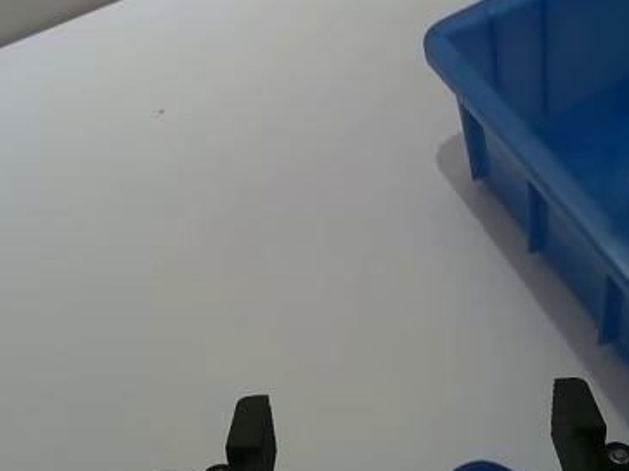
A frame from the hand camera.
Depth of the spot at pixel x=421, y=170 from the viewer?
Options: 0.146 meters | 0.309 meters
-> 0.309 meters
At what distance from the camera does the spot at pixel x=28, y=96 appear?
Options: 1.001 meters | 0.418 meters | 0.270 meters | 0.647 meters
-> 0.418 meters
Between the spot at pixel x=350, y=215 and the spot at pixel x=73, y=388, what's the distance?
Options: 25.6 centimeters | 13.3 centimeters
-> 13.3 centimeters
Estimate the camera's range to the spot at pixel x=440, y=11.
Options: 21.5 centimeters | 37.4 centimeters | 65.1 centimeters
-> 37.4 centimeters
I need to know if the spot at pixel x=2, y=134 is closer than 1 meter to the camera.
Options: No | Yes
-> Yes
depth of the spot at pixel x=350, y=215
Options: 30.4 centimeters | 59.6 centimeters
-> 30.4 centimeters
